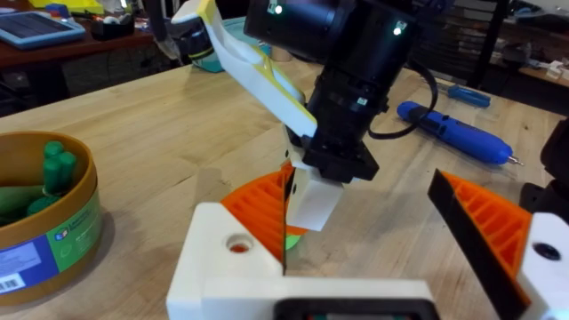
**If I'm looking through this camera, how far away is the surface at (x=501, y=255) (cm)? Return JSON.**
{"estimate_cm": 11.4}

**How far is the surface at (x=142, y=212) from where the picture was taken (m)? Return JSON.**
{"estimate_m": 0.380}

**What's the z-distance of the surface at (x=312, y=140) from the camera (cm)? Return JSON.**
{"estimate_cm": 25.0}

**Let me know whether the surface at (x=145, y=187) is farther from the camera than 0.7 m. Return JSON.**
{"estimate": false}

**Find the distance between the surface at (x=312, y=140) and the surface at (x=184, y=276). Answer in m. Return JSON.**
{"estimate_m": 0.172}

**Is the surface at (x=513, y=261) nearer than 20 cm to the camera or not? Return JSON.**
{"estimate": true}

